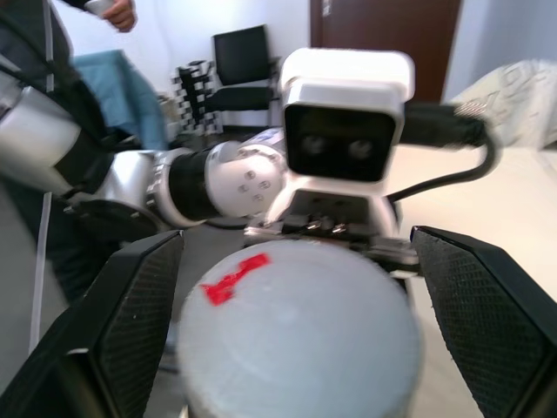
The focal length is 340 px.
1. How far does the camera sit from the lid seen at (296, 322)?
About 3 inches
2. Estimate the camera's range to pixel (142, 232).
About 11 inches
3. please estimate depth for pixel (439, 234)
About 4 inches
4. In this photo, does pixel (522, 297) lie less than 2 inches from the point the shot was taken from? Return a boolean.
False
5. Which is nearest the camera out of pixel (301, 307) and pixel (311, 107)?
Pixel (301, 307)
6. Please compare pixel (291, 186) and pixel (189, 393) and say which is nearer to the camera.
Pixel (189, 393)
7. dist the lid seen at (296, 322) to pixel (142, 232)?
About 9 inches
